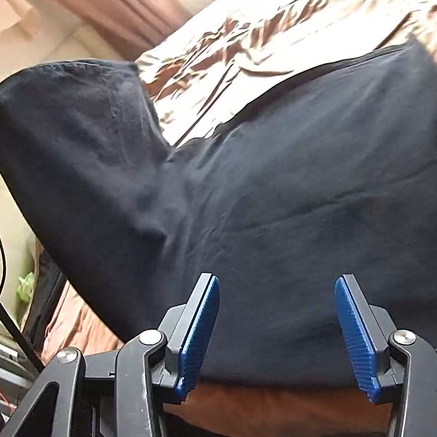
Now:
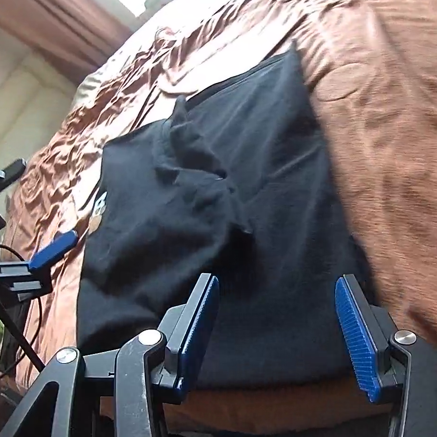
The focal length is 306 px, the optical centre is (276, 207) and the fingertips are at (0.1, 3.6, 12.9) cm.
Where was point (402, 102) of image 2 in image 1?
out of view
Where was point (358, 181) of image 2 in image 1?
out of view
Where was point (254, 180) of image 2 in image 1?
[413, 161]
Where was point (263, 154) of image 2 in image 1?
[421, 137]
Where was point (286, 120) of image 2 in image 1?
out of view
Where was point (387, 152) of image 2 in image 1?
out of view
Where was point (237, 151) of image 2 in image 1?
[380, 132]
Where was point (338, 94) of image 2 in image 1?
out of view
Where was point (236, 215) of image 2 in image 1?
[388, 192]
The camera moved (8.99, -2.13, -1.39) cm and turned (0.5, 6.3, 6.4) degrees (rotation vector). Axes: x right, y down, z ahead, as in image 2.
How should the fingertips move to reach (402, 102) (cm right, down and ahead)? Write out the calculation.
In image 1: out of view, so can't triangulate
Depth by eye ≈ 20.8 cm
Right of the camera ≈ 9.6 cm
Down from the camera ≈ -8.0 cm
Offset = (right, down, depth) − fingertips = (9.6, -8.0, 20.8) − (0.1, 3.6, 12.9) = (9.5, -11.6, 7.9) cm
Would closing now pinch that exact spot? no
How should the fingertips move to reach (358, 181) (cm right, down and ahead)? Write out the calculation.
In image 1: out of view, so can't triangulate
Depth by eye ≈ 19.2 cm
Right of the camera ≈ 5.3 cm
Down from the camera ≈ -1.7 cm
Offset = (right, down, depth) − fingertips = (5.3, -1.7, 19.2) − (0.1, 3.6, 12.9) = (5.2, -5.3, 6.3) cm
Would closing now pinch that exact spot? no
